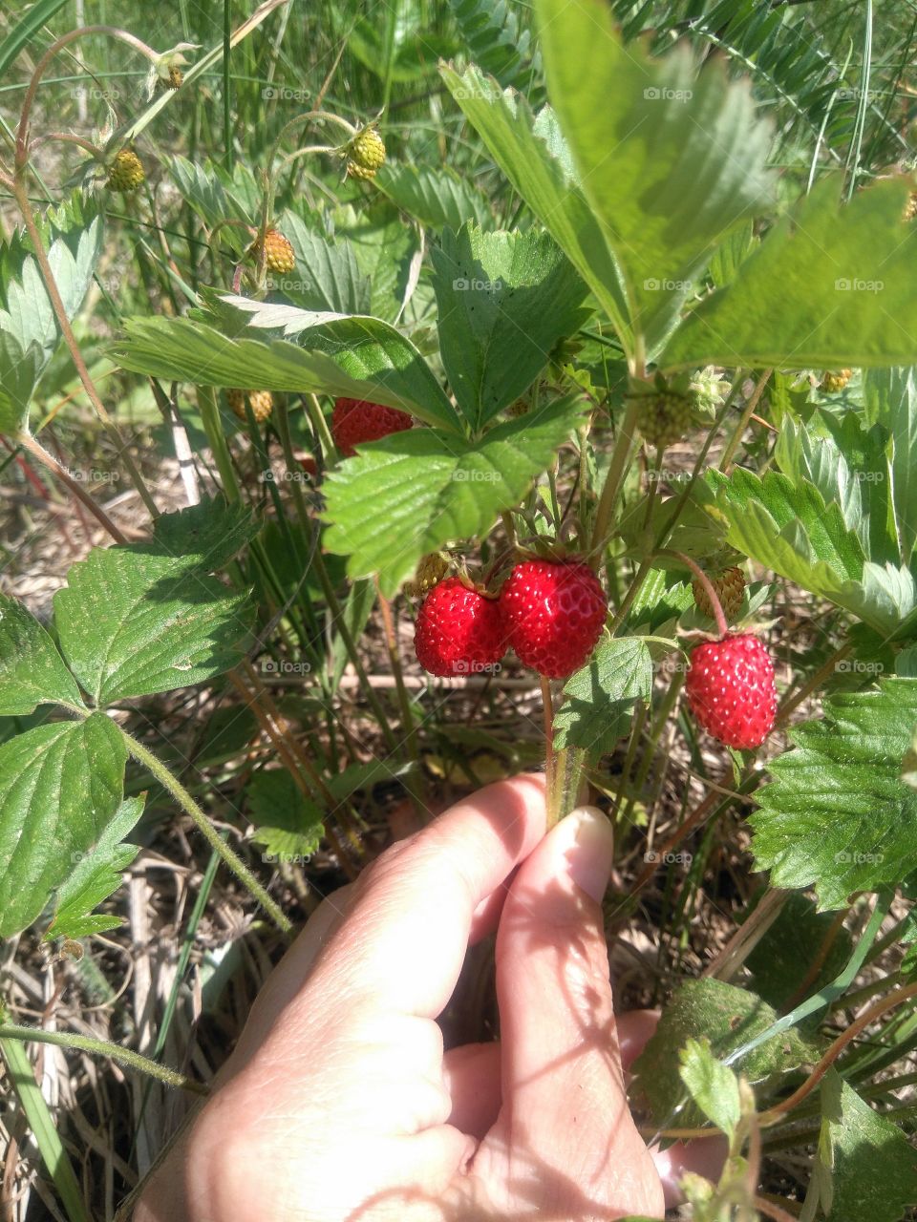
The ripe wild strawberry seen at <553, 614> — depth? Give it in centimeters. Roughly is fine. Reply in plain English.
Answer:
Looking through the camera, the ripe wild strawberry seen at <553, 614> is about 16 cm away.
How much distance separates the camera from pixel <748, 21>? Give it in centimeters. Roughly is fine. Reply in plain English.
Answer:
Pixel <748, 21> has a depth from the camera of 22 cm.
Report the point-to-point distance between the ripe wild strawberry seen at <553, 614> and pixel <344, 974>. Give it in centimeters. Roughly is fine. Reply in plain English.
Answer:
Going straight from the ripe wild strawberry seen at <553, 614> to pixel <344, 974> covers 7 cm.
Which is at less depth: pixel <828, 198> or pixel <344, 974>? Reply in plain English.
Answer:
Pixel <828, 198> and pixel <344, 974> differ in depth, and the closer of them is pixel <828, 198>.
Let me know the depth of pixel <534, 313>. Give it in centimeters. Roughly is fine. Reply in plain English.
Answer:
The estimated depth of pixel <534, 313> from the camera is 17 cm.
